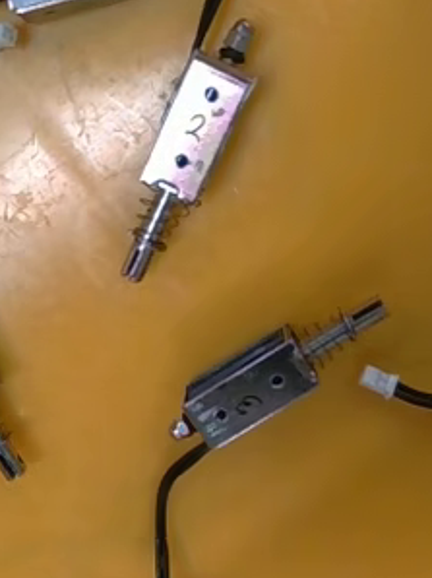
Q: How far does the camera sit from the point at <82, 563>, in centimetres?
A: 20.3 centimetres
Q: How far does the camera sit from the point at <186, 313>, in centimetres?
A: 18.6 centimetres
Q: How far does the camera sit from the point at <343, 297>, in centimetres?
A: 18.4 centimetres
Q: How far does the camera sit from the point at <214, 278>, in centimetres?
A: 18.4 centimetres
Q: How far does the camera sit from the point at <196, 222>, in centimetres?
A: 18.1 centimetres
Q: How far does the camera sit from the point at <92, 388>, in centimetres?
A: 19.1 centimetres
